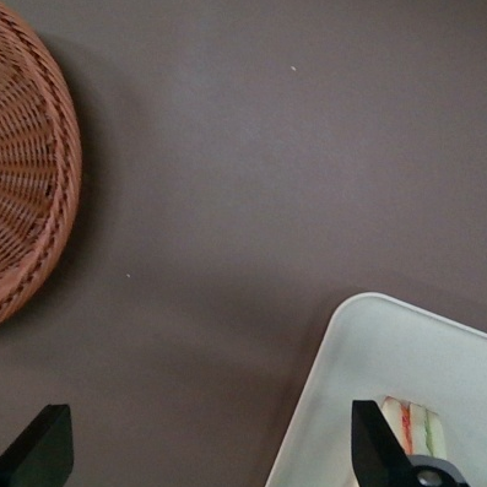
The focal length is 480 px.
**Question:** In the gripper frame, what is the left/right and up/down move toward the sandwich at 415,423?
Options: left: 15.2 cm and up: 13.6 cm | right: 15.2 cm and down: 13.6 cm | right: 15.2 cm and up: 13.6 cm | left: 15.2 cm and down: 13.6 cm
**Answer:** right: 15.2 cm and down: 13.6 cm

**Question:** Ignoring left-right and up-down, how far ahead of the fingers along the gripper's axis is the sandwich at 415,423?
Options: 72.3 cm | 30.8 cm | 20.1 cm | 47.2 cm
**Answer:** 20.1 cm

